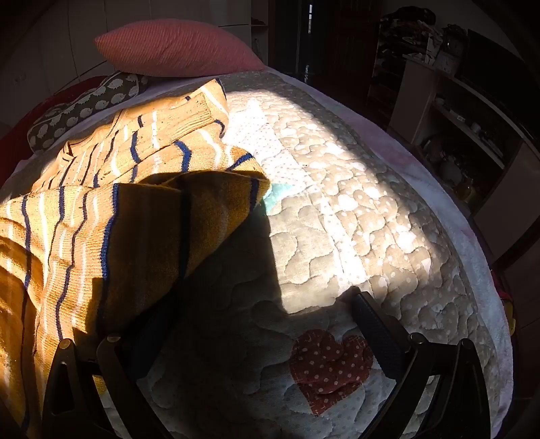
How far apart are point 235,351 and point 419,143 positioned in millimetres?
1577

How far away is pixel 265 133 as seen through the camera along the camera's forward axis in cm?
18.2

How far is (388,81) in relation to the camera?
1.235 metres

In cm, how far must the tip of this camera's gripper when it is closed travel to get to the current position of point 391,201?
11.5

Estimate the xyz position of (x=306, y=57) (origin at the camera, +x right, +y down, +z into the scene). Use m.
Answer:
(0.525, -2.293, 1.951)

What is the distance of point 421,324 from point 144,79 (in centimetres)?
72.1

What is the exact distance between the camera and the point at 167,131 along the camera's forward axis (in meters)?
0.152

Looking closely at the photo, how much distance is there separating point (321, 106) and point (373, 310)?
25.1cm

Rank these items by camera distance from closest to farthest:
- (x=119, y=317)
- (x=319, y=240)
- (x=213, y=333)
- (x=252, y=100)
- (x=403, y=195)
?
(x=119, y=317) < (x=213, y=333) < (x=319, y=240) < (x=403, y=195) < (x=252, y=100)

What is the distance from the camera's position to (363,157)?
0.167 meters

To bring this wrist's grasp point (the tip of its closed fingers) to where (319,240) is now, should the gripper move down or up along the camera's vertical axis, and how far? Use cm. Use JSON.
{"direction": "up", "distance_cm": 3.2}

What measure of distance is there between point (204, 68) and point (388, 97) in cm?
176.7

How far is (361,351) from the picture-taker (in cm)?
8.6

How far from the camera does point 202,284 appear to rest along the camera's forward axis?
10.6cm

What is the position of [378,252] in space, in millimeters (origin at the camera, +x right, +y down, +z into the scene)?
(70, 12, 118)

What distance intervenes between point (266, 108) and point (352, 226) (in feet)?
0.582

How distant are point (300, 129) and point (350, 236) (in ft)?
0.405

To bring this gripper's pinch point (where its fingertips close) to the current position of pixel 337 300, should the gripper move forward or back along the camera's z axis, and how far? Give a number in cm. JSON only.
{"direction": "back", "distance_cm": 2.7}

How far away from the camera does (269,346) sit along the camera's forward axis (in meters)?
0.089

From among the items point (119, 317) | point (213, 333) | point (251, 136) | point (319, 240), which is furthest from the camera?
point (251, 136)

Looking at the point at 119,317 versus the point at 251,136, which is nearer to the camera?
the point at 119,317

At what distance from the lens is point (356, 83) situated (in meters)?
1.620

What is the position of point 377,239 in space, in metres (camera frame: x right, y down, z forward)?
(0.073, 0.004, 0.123)

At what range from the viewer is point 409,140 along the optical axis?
1056 mm

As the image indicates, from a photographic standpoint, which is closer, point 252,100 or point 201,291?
point 201,291

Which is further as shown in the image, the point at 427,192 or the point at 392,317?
the point at 427,192

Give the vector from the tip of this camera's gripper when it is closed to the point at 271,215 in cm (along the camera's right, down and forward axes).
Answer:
(0.2, -4.7, 0.1)
